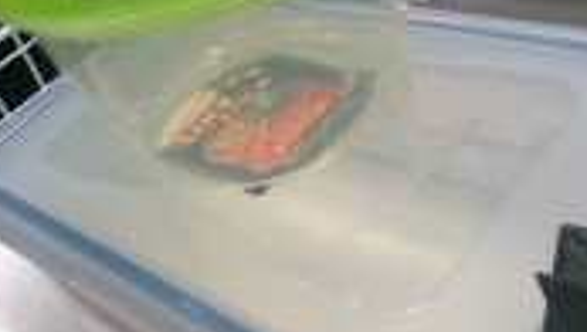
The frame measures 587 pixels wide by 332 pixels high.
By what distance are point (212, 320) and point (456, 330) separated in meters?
0.05

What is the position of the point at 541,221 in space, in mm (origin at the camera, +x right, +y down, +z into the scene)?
(50, 12, 158)

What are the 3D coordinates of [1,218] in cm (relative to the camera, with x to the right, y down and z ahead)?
(-8.8, 1.6, 21.3)

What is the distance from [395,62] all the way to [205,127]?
56 mm

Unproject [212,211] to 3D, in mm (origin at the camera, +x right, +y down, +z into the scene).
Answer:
(-21, 12, 185)

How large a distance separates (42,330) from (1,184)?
0.07m

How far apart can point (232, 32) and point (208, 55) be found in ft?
0.04

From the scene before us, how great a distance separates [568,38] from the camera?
20.2cm

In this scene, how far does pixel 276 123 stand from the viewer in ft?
0.67

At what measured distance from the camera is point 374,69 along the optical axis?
8.34 inches

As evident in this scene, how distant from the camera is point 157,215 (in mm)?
190

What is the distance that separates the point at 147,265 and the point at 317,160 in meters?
0.05

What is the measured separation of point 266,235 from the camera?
0.571 feet

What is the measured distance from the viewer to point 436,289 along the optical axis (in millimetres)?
151

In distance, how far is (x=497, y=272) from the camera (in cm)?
15.1

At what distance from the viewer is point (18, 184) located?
0.717 feet

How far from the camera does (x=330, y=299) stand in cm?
15.6

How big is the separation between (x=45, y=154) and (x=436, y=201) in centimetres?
12.3
